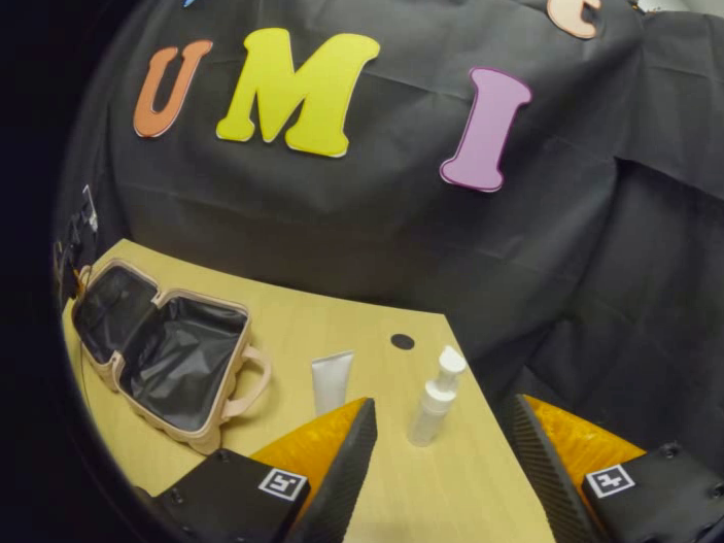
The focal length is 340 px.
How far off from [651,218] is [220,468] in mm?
1005

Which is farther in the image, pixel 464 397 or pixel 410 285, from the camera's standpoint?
pixel 410 285

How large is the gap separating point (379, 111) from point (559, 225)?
0.58 meters

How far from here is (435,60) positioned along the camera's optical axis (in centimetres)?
62.5

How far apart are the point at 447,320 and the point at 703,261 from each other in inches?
28.57

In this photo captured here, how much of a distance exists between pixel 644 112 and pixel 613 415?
1008 millimetres

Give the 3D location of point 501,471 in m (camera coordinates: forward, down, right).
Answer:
(0.426, 0.372, 0.205)

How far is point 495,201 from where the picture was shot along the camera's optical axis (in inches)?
30.49

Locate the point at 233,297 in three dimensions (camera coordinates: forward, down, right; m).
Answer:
(0.767, 0.065, -0.311)

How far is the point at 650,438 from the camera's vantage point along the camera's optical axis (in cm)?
53.4

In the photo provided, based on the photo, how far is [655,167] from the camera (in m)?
0.60

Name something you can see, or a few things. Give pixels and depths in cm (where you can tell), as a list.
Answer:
- tube [331, 381]
- open suitcase [161, 359]: 46.6 cm
- pump bottle [434, 400]: 40.5 cm

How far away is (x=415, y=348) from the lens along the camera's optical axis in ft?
2.42

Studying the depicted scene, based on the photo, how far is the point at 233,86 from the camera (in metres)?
0.65

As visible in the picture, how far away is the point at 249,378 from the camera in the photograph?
54.3cm

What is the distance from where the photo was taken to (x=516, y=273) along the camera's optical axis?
0.86m

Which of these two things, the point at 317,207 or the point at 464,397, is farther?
the point at 317,207
